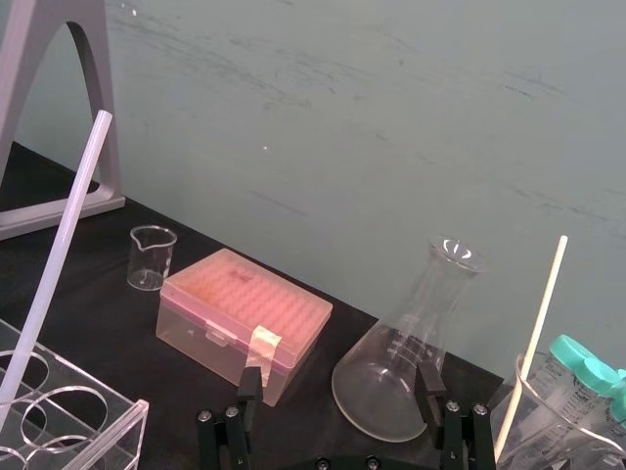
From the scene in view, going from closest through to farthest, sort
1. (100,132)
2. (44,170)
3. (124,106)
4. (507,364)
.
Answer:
(100,132), (44,170), (507,364), (124,106)

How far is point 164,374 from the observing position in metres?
0.28

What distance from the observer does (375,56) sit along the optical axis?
587mm

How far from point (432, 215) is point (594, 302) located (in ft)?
0.91

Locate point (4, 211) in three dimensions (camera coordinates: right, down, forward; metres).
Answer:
(-0.318, -0.031, 0.389)

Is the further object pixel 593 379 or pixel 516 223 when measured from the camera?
pixel 516 223

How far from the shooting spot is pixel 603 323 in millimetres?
597

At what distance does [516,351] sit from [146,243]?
2.011ft

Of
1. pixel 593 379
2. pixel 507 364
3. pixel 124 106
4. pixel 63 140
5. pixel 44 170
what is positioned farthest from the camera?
pixel 63 140

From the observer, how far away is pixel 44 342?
0.897 feet

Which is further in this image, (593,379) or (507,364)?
(507,364)

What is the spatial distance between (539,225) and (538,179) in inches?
2.80

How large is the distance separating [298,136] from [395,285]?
1.032 feet

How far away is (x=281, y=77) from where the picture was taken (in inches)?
25.39

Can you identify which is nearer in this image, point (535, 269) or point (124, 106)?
point (535, 269)

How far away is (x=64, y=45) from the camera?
74.9cm

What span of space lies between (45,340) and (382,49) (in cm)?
55.9

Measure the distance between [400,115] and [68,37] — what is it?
0.66 meters

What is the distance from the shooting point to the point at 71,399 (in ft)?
0.79

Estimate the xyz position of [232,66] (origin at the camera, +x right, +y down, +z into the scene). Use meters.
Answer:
(-0.147, -0.304, 0.665)

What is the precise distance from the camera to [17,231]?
352 millimetres

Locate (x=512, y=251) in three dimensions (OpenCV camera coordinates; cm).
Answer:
(31.0, 1.6, 60.9)

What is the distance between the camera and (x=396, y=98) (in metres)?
0.60
